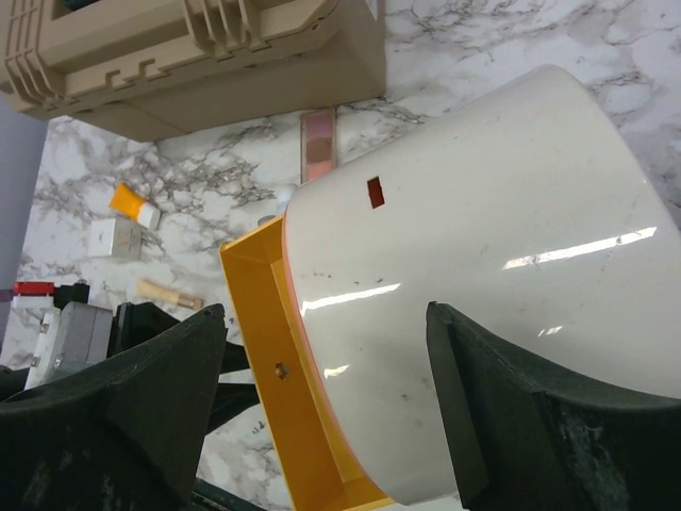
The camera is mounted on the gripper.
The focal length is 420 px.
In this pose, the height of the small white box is 1.9 inches.
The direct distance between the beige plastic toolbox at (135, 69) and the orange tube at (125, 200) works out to 11.4 inches.
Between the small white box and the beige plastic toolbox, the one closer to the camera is the beige plastic toolbox.
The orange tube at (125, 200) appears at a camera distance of 25.2 inches.
